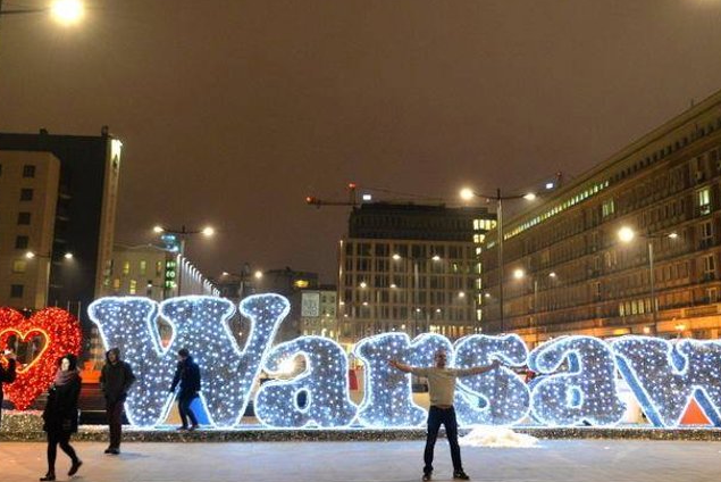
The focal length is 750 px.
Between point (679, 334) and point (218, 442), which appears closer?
point (218, 442)

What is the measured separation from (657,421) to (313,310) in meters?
24.6

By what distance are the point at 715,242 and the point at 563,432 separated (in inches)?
2352

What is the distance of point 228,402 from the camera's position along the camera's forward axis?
15962 millimetres

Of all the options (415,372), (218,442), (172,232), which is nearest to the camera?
(415,372)

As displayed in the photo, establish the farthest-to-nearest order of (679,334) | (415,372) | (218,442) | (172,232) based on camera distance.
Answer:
(679,334), (172,232), (218,442), (415,372)

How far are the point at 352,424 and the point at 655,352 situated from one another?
7197 millimetres

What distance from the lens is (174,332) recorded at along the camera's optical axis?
15.8 meters

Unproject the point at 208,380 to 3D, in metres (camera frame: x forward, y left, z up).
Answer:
(15.91, 3.25, -2.97)

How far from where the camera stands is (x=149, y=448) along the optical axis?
14.1m

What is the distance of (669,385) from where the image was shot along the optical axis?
1772cm

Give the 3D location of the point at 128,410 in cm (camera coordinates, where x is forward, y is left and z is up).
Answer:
(1542, 481, -352)

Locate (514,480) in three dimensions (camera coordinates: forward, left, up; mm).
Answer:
(11066, -2227, -3460)

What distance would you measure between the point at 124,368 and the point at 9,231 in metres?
70.3

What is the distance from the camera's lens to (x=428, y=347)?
1698cm

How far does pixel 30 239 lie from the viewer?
7628cm

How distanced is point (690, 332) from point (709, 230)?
9.68 m

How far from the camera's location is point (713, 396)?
17713 mm

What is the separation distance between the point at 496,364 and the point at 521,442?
114 inches

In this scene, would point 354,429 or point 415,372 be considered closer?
point 415,372

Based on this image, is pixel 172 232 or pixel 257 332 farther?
pixel 172 232

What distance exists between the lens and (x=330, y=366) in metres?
16.4

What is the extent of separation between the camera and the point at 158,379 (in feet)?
51.1
